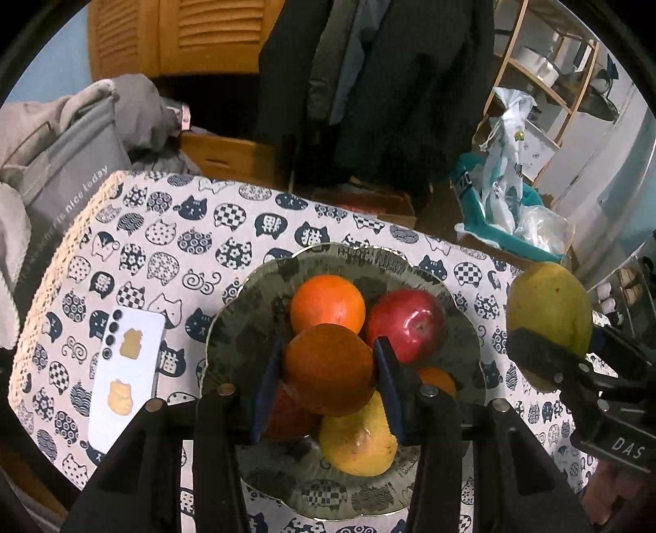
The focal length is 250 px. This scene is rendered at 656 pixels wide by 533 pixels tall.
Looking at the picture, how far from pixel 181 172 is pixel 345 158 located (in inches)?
19.54

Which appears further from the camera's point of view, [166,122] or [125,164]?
[166,122]

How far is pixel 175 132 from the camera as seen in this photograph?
55.7 cm

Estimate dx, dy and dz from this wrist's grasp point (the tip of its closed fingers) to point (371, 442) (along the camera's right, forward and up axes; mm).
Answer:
(31, 11, -77)

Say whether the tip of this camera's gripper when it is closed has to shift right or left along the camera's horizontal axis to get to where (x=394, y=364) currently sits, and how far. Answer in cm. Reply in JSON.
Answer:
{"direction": "right", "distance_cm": 2.7}

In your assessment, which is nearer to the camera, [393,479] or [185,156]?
[393,479]

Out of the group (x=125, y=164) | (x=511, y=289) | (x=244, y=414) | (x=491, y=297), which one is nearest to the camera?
(x=244, y=414)

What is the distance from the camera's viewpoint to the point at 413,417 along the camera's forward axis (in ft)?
0.222

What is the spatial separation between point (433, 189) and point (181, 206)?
22.90 inches

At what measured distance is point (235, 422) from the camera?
6.5 cm

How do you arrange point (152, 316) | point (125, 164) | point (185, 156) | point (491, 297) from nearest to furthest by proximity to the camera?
point (152, 316) → point (491, 297) → point (125, 164) → point (185, 156)

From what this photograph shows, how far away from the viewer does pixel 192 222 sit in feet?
0.873

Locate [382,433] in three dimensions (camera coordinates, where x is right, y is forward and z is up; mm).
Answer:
(38, 145, -107)

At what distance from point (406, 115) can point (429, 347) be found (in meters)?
0.468

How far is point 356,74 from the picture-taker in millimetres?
329

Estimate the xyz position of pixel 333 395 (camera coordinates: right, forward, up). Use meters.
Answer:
(0.003, 0.096, -0.049)

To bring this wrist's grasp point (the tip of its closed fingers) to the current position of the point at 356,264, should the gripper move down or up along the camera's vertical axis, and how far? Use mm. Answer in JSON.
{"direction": "up", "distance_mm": 49}

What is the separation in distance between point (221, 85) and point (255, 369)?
78.7cm

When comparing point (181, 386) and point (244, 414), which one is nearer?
point (244, 414)

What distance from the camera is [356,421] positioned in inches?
5.87

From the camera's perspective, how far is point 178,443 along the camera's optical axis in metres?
0.061

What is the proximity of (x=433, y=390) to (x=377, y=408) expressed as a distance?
0.093 meters

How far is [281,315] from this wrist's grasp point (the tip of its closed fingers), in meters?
0.126

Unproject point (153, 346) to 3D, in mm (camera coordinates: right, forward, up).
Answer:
(-166, 195, -67)

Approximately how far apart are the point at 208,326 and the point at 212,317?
11 millimetres

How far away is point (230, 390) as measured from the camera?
0.250ft

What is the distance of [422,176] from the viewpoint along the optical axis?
0.568m
